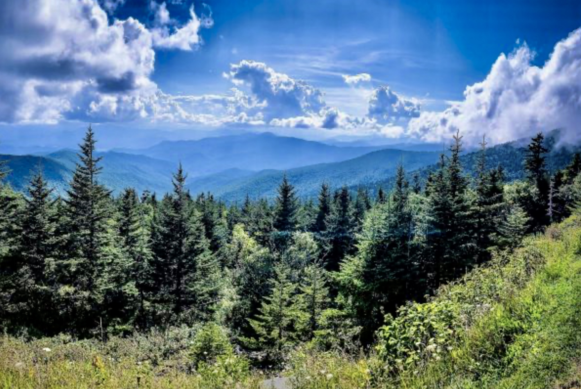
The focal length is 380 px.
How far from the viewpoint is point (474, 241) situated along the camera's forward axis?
97.1ft

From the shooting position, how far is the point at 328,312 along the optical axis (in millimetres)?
24281

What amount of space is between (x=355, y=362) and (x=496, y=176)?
1489 inches

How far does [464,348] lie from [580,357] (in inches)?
60.2

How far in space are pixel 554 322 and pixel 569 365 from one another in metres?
1.09

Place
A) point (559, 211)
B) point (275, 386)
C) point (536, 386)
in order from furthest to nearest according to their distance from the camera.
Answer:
point (559, 211)
point (275, 386)
point (536, 386)

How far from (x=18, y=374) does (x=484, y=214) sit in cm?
3210

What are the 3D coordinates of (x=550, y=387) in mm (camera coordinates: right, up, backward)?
(3464, -2568, -5078)

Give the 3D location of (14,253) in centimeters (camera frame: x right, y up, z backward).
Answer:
(-2306, -491, -3181)

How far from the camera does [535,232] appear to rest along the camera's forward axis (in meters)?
32.0

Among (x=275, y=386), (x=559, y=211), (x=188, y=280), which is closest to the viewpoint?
(x=275, y=386)

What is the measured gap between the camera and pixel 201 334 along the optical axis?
17.8m

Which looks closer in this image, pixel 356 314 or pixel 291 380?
pixel 291 380

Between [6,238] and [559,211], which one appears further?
[559,211]

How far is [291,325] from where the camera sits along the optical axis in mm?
28469

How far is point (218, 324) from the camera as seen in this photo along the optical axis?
109ft

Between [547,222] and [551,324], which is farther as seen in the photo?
[547,222]

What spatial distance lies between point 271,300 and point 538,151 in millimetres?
51927

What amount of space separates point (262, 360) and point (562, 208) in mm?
48360

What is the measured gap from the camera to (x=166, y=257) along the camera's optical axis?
3653 centimetres

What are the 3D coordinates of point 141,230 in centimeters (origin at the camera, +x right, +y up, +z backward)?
(-1641, -394, -4203)

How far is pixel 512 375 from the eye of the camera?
553cm

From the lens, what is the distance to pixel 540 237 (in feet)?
58.4
